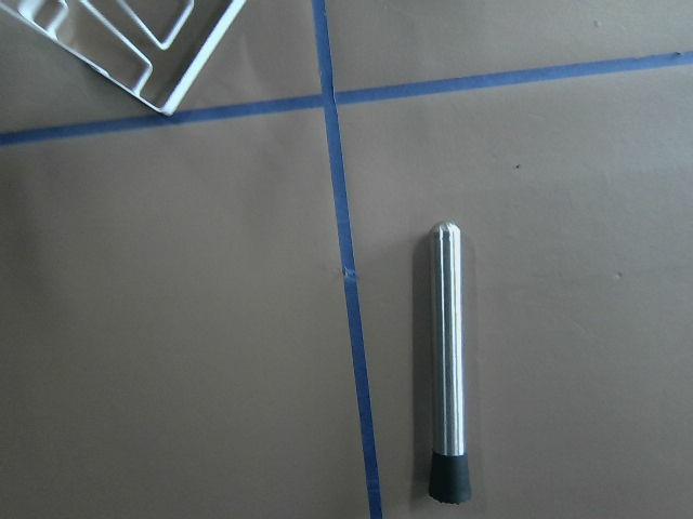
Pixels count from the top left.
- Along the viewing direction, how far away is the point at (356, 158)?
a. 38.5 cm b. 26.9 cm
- a
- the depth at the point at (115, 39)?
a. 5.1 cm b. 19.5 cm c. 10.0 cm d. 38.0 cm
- d
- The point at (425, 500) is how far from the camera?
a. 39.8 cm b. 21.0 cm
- a
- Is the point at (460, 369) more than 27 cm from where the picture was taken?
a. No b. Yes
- b
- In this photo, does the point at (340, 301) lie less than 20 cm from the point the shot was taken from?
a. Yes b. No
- b
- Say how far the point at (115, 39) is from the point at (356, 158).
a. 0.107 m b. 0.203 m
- b
